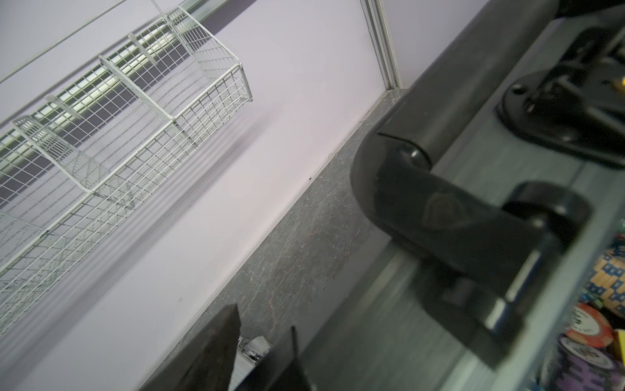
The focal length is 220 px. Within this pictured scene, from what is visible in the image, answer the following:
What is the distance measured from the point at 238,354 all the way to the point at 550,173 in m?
0.384

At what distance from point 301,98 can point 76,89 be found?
0.387 m

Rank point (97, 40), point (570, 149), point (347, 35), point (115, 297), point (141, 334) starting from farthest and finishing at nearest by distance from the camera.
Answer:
point (347, 35) → point (141, 334) → point (115, 297) → point (97, 40) → point (570, 149)

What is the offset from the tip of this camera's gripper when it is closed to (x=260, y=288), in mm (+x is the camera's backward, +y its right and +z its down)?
(-346, -111, 130)

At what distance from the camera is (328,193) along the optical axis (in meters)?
0.513

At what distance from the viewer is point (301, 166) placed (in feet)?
1.919

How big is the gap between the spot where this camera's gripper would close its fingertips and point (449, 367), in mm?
59

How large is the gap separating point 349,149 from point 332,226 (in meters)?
0.218

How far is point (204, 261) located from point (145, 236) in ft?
0.415

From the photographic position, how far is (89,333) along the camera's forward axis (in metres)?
0.400

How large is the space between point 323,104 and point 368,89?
0.178 m

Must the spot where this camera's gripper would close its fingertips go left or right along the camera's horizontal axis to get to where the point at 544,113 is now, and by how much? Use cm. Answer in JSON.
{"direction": "right", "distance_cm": 7.7}

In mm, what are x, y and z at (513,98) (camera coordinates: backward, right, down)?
(-78, 70, -31)

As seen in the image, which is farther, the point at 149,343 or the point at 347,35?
the point at 347,35

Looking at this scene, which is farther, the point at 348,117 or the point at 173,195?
the point at 348,117

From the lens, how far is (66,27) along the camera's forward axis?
0.287 meters

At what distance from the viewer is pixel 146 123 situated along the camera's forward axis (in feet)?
1.206

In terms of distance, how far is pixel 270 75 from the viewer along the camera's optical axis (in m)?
0.483

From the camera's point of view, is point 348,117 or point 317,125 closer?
point 317,125

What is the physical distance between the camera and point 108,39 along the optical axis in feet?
1.009

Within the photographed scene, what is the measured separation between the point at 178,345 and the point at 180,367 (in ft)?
1.753

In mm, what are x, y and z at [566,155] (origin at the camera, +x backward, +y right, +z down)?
(-69, 79, -11)

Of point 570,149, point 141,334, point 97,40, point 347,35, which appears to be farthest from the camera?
point 347,35

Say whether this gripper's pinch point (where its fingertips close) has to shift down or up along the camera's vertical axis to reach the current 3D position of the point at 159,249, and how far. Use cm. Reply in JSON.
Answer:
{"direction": "down", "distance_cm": 5.5}

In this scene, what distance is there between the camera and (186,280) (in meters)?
0.479

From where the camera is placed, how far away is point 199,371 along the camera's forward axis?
0.216 ft

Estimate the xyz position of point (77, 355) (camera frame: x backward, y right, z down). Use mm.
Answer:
(-397, -432, 277)
